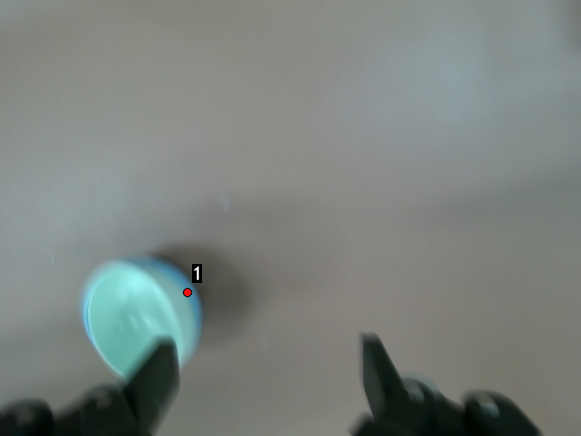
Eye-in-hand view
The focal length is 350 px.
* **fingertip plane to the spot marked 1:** 8 inches
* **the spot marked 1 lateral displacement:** 4 inches left
